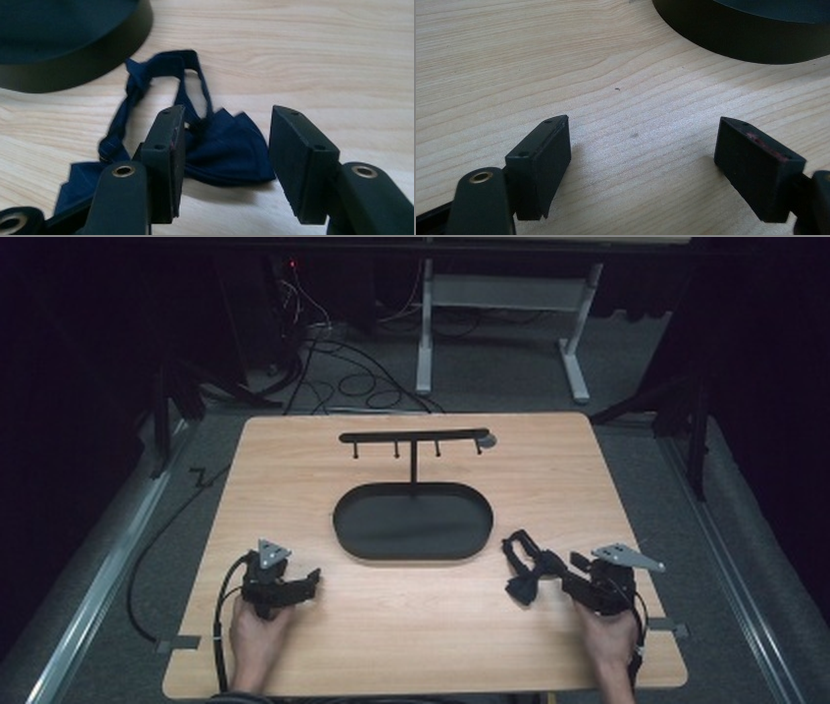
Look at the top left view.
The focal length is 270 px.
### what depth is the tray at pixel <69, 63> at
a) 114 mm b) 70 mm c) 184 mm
c

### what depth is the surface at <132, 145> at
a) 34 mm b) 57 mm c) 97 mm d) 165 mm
d

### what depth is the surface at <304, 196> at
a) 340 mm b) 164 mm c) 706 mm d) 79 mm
d

